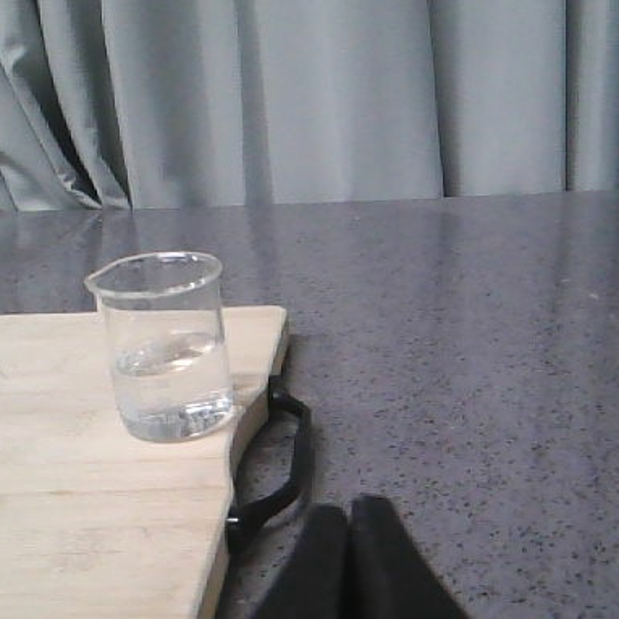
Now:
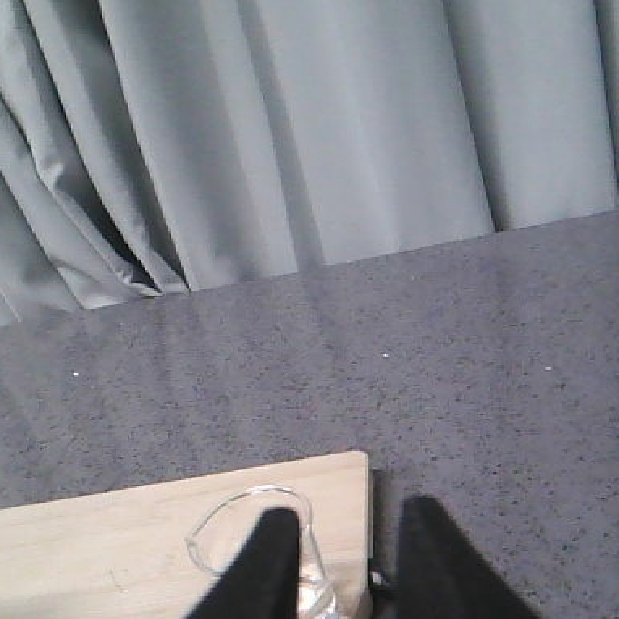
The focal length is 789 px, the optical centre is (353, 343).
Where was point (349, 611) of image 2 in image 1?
[244, 403]
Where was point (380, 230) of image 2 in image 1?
[332, 181]
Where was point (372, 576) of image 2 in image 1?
[272, 391]
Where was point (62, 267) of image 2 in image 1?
[4, 164]
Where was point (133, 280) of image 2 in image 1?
[74, 186]
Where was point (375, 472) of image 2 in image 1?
[291, 334]
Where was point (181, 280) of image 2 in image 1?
[125, 195]
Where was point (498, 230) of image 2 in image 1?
[447, 195]
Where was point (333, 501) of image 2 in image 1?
[244, 335]
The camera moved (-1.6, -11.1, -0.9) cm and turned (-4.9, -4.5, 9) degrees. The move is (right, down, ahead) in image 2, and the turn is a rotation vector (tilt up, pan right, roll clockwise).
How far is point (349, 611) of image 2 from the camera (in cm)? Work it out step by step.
In image 1: (244, 403)
Lens distortion: small
With the camera's turn undone = (244, 403) rotated by (4.9, 4.5, -9) degrees = (312, 347)
Shift in y = 347 - 611 = -264 px
Pixels from centre = 347 - 343 = 4 px
Depth = (focal length * move down - pixels from centre * move ahead) / shift = (789 * (-11.1) - 4 * (-0.9)) / (-264) = (-8757.9 - (-3.6)) / (-264) = -8754.3 / (-264) = 33.2 cm
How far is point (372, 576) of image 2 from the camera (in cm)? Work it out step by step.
In image 1: (272, 391)
Lens distortion: small
With the camera's turn undone = (272, 391) rotated by (4.9, 4.5, -9) degrees = (337, 331)
Shift in y = 331 - 576 = -245 px
Pixels from centre = 331 - 343 = -12 px
Depth = (focal length * move down - pixels from centre * move ahead) / shift = (789 * (-11.1) - (-12) * (-0.9)) / (-245) = (-8757.9 - 10.8) / (-245) = -8768.7 / (-245) = 35.8 cm
